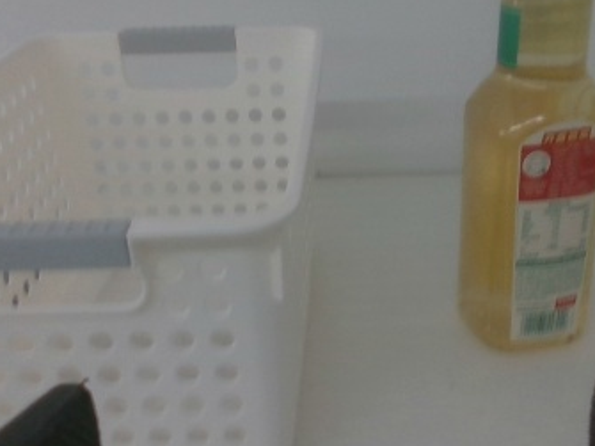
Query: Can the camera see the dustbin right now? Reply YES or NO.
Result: YES
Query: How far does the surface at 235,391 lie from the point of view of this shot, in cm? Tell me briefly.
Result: About 30.0 cm.
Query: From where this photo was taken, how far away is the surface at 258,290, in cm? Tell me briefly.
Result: About 27.5 cm from the camera.
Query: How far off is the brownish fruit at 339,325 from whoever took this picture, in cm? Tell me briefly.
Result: I can't answer that: there isn't a brownish fruit in the photo.
